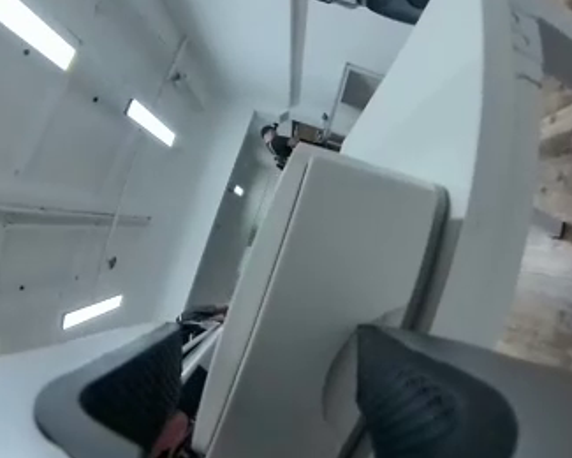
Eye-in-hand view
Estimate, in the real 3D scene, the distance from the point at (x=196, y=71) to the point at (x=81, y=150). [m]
2.30 m.

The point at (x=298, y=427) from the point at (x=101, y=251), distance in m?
4.60 m.

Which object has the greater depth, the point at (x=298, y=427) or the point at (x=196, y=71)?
The point at (x=196, y=71).

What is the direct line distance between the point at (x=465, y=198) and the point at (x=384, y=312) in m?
0.07 m.

